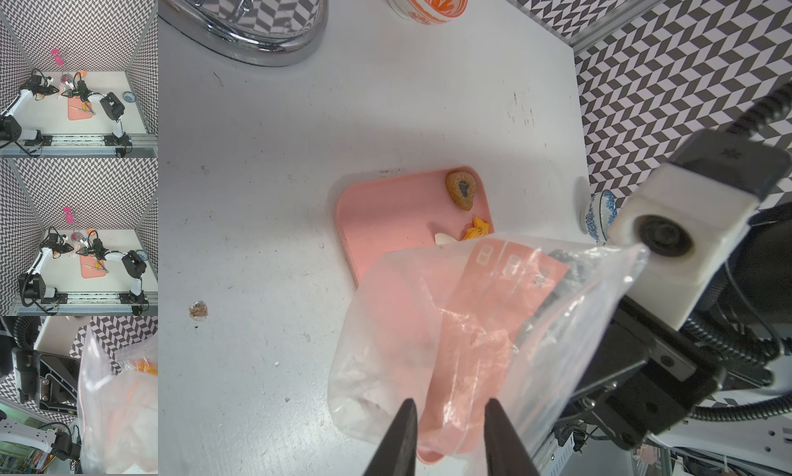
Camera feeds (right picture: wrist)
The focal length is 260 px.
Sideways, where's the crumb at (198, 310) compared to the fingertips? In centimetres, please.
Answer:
left 17.8 centimetres
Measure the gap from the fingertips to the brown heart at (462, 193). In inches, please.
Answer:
about 12.3 inches
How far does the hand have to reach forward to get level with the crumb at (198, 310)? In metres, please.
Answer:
about 0.096 metres
